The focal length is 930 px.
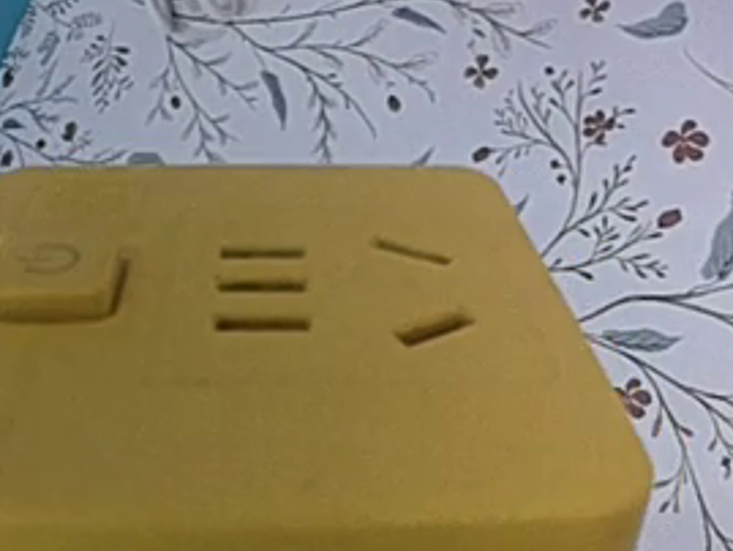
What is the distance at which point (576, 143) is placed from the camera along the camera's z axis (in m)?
0.35

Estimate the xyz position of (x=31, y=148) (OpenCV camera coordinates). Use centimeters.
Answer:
(-19.6, -7.5, 52.0)

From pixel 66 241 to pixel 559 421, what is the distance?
46 mm

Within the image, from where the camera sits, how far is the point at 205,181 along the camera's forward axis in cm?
9.8

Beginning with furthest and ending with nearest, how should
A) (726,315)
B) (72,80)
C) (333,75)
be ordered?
(72,80) → (333,75) → (726,315)

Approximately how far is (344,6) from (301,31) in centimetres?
2.5

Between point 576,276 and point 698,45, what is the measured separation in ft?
0.33

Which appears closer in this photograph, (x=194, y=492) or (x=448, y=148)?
(x=194, y=492)

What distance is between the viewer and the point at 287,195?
9.7 cm

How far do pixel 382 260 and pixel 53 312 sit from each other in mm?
31

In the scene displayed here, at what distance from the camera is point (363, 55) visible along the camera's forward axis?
0.41m

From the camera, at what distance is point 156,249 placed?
0.09 m

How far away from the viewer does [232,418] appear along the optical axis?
0.211 ft

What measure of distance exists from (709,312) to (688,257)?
0.02 metres

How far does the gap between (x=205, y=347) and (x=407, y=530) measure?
0.91 inches

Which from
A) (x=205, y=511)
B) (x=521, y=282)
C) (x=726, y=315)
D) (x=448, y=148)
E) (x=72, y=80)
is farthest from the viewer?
(x=72, y=80)

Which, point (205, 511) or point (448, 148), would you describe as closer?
point (205, 511)

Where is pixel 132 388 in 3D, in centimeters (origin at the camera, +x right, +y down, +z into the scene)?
(-1.7, 0.8, 6.6)

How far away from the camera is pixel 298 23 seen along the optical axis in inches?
17.07

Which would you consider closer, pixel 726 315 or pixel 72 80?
pixel 726 315

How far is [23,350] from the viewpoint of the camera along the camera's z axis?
69mm

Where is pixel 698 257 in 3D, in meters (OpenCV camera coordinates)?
(0.121, -0.006, 0.323)

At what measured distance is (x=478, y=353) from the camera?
0.241ft
